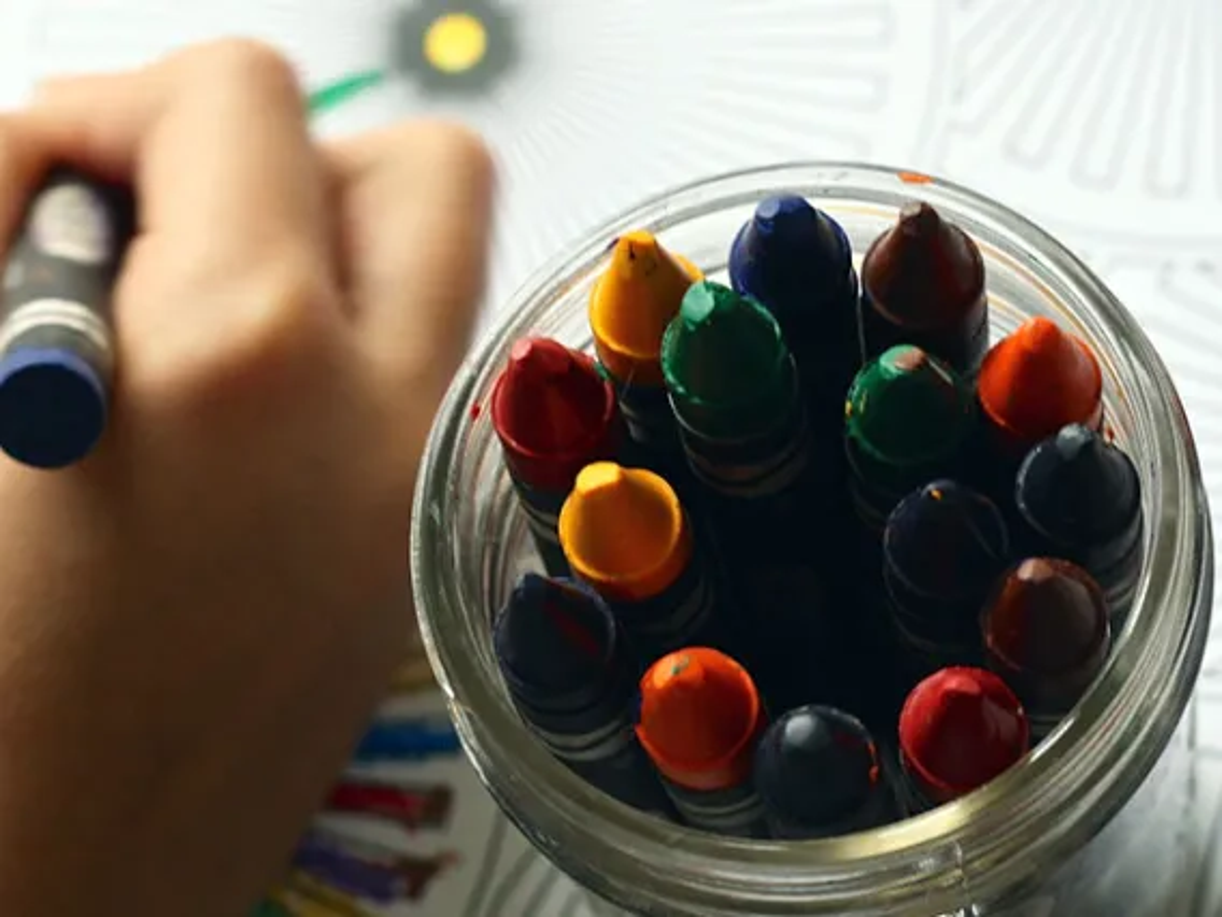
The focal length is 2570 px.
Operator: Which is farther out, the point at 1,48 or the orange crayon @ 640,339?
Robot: The point at 1,48 lies farther out.
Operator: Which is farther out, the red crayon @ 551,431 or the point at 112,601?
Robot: The point at 112,601 lies farther out.
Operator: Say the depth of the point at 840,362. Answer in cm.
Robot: About 17 cm from the camera.
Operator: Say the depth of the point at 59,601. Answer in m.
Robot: Looks like 0.20 m.
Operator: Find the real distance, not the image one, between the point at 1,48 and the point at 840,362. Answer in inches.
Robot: Somewhere around 4 in.
